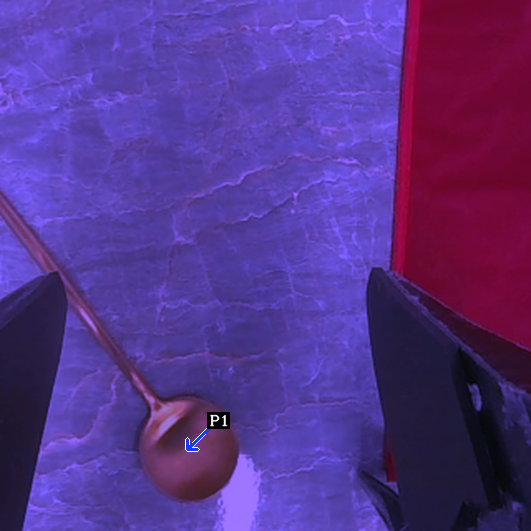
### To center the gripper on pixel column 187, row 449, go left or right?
Left.

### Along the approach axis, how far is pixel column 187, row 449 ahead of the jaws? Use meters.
0.032 metres.

